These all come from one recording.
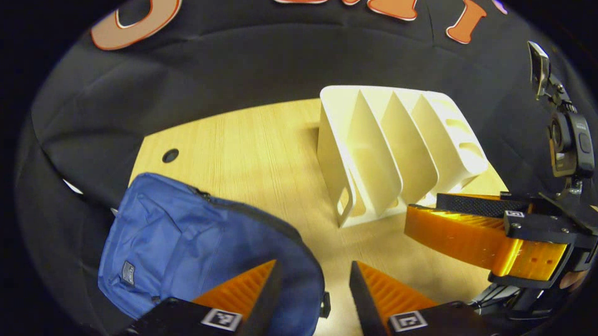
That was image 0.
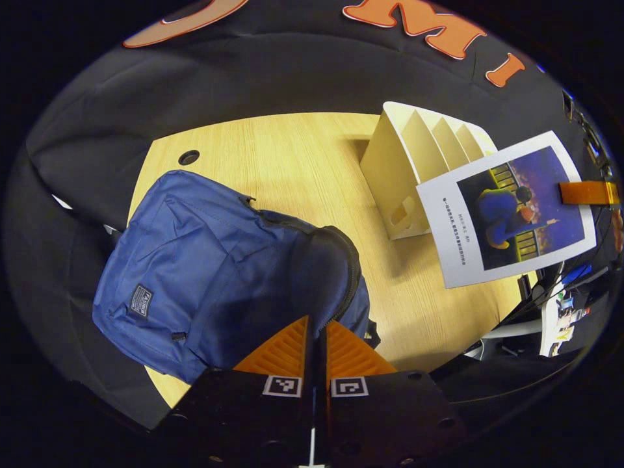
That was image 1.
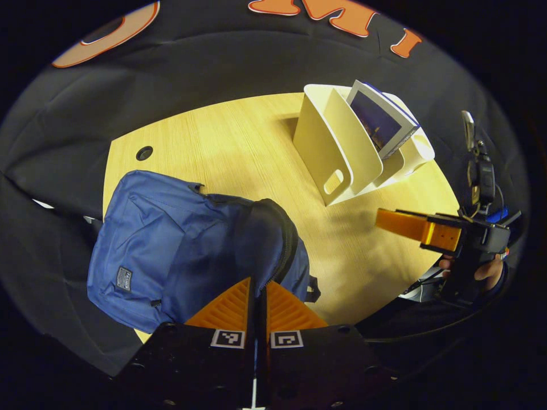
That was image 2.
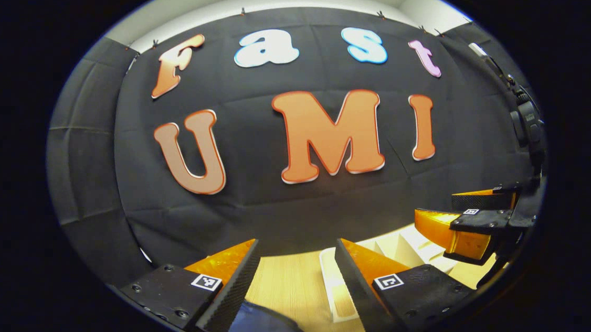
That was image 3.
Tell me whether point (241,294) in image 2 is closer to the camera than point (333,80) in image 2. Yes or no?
Yes
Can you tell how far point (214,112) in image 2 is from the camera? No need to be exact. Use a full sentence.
The estimated depth of point (214,112) in image 2 from the camera is 39 cm.
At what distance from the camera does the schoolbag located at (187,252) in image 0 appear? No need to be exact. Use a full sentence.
The schoolbag located at (187,252) in image 0 has a depth from the camera of 27 cm.
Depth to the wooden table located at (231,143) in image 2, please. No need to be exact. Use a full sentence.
The camera sees the wooden table located at (231,143) in image 2 at a depth of 36 cm.
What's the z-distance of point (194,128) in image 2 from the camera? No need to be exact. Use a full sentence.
The z-distance from the camera to point (194,128) in image 2 is 36 cm.
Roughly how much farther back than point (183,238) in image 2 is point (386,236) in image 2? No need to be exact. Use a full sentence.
The additional distance from the camera to point (386,236) in image 2, beyond point (183,238) in image 2, is 8 cm.
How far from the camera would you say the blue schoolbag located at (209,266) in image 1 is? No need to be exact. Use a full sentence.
The distance between the lens and the blue schoolbag located at (209,266) in image 1 is 25 cm.
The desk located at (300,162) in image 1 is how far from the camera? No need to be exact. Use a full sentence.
The camera is separated from the desk located at (300,162) in image 1 by 35 cm.
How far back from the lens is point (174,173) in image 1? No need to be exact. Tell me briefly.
The camera depth at point (174,173) in image 1 is 25 cm.
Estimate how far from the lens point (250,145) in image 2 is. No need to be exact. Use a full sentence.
Measured from the camera, point (250,145) in image 2 is 36 cm away.
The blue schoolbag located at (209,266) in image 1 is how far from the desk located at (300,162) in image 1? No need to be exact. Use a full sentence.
As the crow flies, the desk located at (300,162) in image 1 to the blue schoolbag located at (209,266) in image 1 is 25 cm.
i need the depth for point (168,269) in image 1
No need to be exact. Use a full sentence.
Point (168,269) in image 1 appears at a camera distance of 23 cm.
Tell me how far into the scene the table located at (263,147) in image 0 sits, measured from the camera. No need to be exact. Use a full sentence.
The depth of the table located at (263,147) in image 0 is 53 cm.
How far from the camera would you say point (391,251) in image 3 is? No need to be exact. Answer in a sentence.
The distance between the camera and point (391,251) in image 3 comes out to 39 cm.
